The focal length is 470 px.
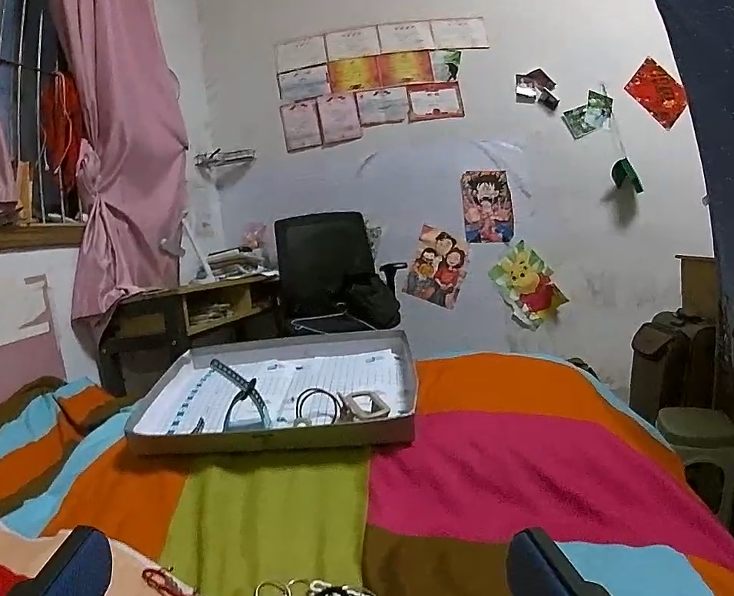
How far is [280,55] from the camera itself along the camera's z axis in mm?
2410

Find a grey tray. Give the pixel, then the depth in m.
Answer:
(270, 440), 0.475 m

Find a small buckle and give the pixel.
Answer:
(367,407)

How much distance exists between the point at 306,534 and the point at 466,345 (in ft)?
6.73

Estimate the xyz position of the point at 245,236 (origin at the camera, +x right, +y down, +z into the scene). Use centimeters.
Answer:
(-64.1, -34.7, 248.3)

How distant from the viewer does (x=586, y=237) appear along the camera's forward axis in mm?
2221

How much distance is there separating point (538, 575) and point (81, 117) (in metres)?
1.90

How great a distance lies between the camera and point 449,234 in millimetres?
2347

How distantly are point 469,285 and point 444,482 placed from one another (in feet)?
6.48

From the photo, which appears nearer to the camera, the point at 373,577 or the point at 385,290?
the point at 373,577

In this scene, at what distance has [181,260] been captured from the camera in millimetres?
2011

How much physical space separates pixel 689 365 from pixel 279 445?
50.27 inches

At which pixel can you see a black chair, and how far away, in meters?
(325, 261), 2.215 meters

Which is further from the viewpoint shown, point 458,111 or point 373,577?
point 458,111

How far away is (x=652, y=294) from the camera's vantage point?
85.40 inches

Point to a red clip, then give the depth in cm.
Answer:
[171,586], 32.8 cm

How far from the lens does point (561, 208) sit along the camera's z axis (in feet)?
7.33

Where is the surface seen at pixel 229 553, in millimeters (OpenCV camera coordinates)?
(-124, 232, 372)

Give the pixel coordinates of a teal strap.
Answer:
(244, 393)

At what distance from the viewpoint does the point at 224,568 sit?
0.35m

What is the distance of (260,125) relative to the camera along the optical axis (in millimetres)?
2460

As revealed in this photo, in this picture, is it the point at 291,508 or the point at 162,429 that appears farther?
the point at 162,429

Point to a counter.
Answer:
[210,300]
